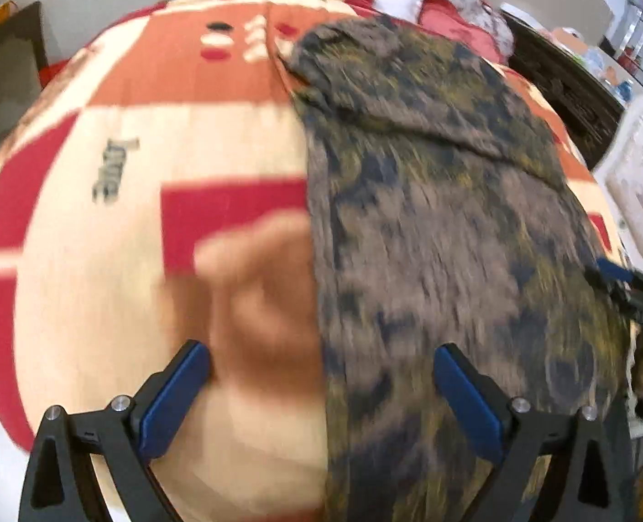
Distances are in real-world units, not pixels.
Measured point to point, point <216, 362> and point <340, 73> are 26 centimeters apart.
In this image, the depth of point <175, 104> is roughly 17 centimeters.
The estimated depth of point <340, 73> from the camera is 23 centimeters.
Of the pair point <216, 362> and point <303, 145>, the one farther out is point <303, 145>.
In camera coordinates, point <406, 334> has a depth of 13 centimeters.
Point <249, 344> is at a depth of 11 centimeters.
